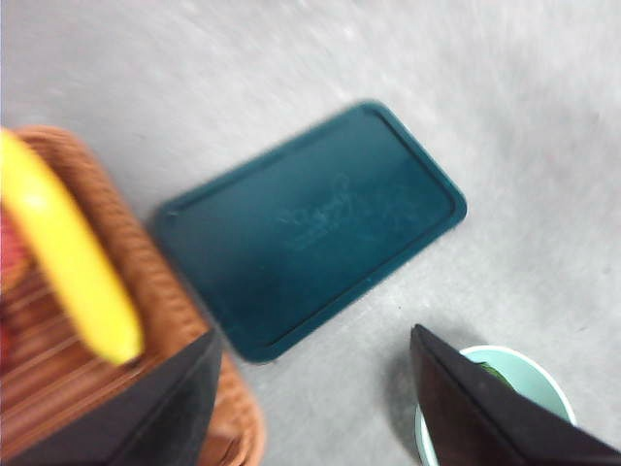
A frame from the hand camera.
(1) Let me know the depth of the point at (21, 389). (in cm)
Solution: The point at (21, 389) sits about 30.9 cm away.
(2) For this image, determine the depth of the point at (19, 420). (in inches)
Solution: The camera is 11.9 in from the point at (19, 420).
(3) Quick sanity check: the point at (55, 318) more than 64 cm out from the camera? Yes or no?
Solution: No.
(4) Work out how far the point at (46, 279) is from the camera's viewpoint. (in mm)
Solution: Close to 338 mm.
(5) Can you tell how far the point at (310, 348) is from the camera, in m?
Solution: It's 0.366 m away.
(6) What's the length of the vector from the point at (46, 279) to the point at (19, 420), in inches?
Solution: roughly 4.0 in
